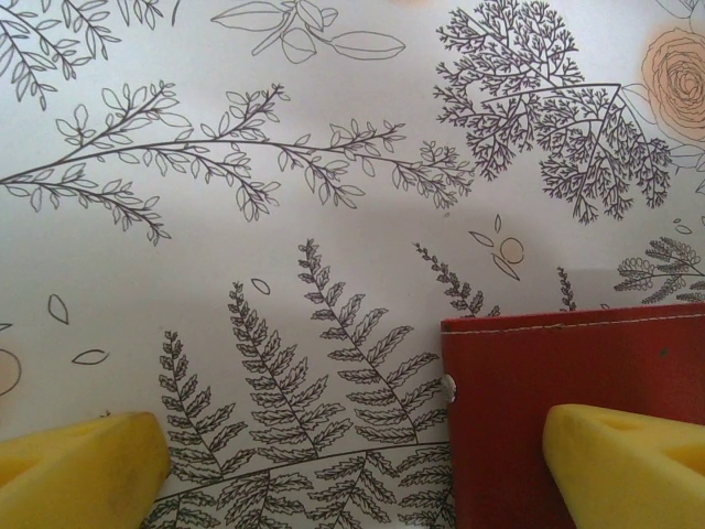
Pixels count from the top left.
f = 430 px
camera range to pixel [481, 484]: 96 mm
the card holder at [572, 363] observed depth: 100 mm
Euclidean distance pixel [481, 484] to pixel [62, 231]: 109 mm
